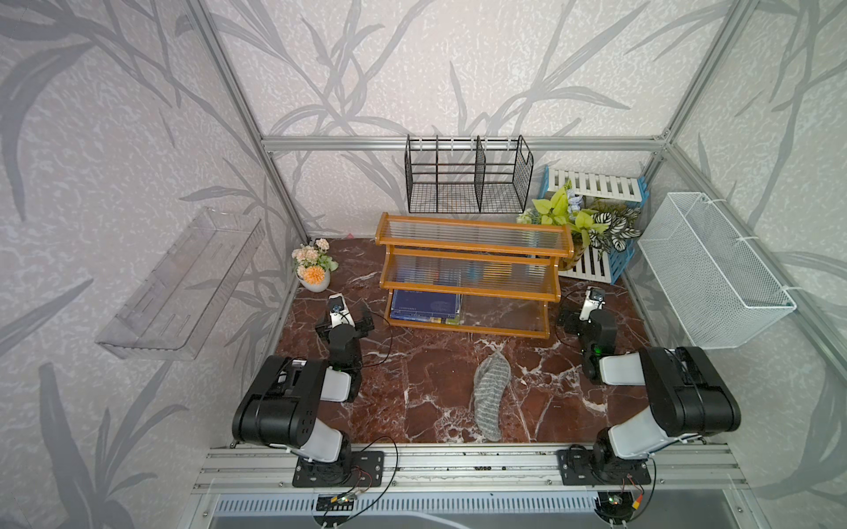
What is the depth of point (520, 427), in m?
0.81
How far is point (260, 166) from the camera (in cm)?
98.9
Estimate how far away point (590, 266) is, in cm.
112.7
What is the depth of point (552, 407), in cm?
84.5
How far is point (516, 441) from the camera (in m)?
0.80
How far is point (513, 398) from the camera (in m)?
0.86
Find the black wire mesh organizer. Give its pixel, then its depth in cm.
(459, 175), 107.3 cm
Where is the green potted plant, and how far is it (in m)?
(563, 207), 0.943 m
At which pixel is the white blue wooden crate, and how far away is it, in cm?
(605, 265), 113.3 cm
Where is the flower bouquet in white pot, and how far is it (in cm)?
(312, 264), 99.9 cm
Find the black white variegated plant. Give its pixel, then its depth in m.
(619, 218), 0.913 m
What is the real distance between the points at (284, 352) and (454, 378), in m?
0.50
